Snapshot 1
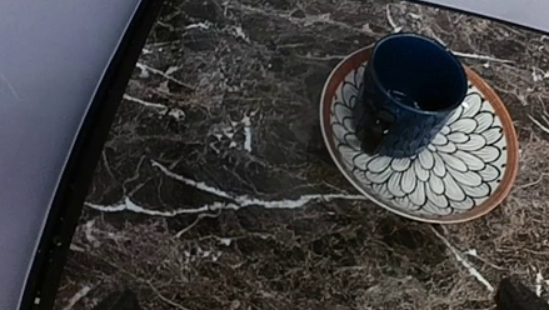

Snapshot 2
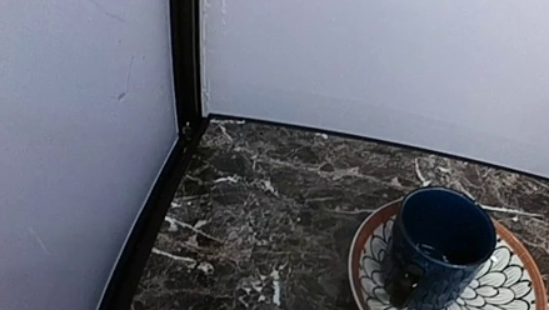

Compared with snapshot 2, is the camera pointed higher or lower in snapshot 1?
lower
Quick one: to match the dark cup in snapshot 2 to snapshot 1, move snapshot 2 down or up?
up
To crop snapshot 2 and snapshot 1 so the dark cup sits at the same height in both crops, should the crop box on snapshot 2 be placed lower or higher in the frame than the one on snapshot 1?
lower
